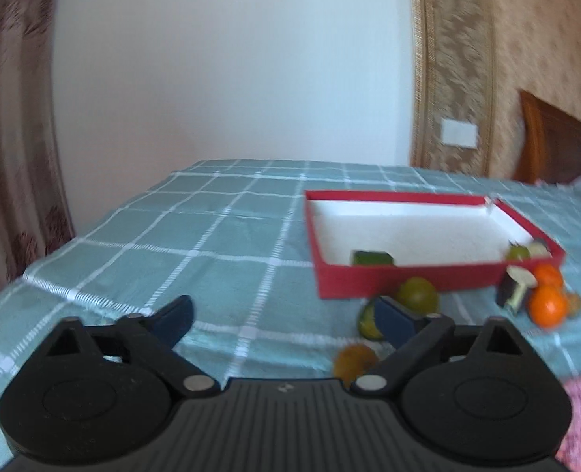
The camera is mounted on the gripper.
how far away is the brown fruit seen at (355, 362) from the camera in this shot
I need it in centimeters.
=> Roughly 15.5 cm from the viewpoint.
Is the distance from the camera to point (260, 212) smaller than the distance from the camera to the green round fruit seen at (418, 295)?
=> No
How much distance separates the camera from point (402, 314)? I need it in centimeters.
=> 11.6 cm or so.
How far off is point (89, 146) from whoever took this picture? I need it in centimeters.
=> 77.9 cm, roughly.
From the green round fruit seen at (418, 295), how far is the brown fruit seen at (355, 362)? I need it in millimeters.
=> Estimated: 80 mm.
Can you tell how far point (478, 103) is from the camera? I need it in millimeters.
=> Maybe 842 mm.
